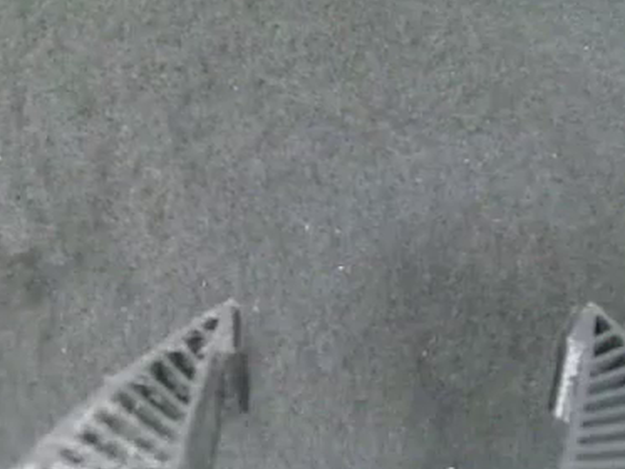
The spot at pixel (111, 74) is how far from the camera? Tell me briefly.
The camera is 7.4 inches from the spot at pixel (111, 74).
between the spot at pixel (533, 432) and the spot at pixel (228, 151) which is further from camera
Tell me briefly.
It would be the spot at pixel (228, 151).
How much distance separates the camera from the spot at pixel (153, 27)? Tell me briefly.
7.5 inches.
Range to the spot at pixel (320, 422)? Tell me briefly.
It's roughly 6.3 inches from the lens.
